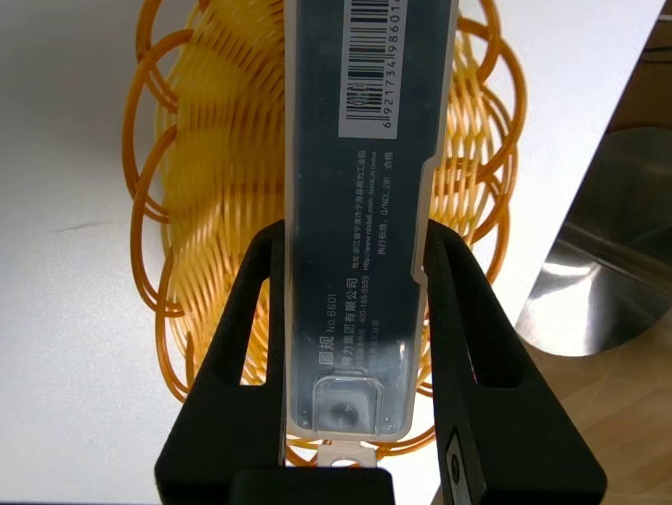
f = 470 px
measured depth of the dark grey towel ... No dark grey towel visible.
Euclidean the spot at pixel x=257, y=220–the grey case at x=360, y=212 ... 6.1 centimetres.
the yellow basket at x=205, y=175 camera distance ... 15.5 centimetres.
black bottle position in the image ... Not found.
